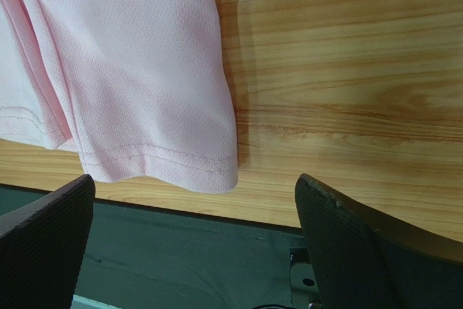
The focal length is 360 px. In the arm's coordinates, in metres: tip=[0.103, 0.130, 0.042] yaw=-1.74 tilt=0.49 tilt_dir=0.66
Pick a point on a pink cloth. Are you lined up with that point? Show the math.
Pink cloth: pixel (46, 34)
Where the gripper would land: (215, 147)
Error right in the image ≈ -0.087 m
Error up in the image ≈ 0.044 m
Image right, in the arm's axes = (cos(yaw), sin(yaw)) = (cos(-1.74), sin(-1.74)) = (-0.168, -0.986)
Image up, in the arm's axes = (-sin(yaw), cos(yaw)) = (0.986, -0.168)
Move = error right × image right + error up × image up = -0.087 × (-0.168, -0.986) + 0.044 × (0.986, -0.168) = (0.058, 0.078) m
New position = tip + move = (0.103, 0.130) + (0.058, 0.078) = (0.161, 0.208) m
Distance to move = √(0.058² + 0.078²) = 0.097 m
Lined up (within 0.02 m)? 0.097 ≥ 0.02, so no
